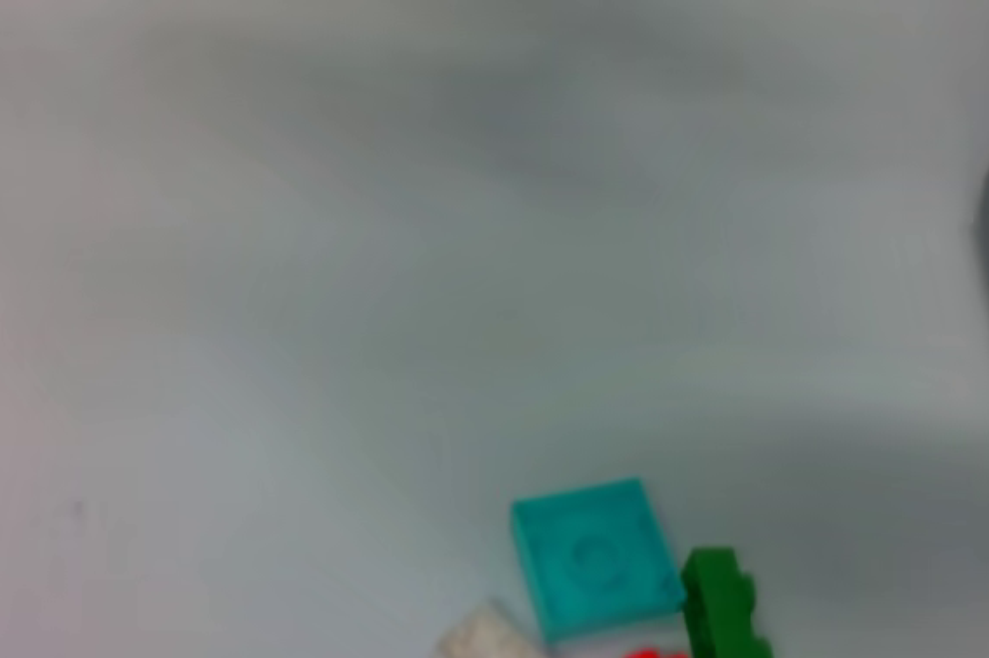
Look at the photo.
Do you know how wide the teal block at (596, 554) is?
3.3 cm.
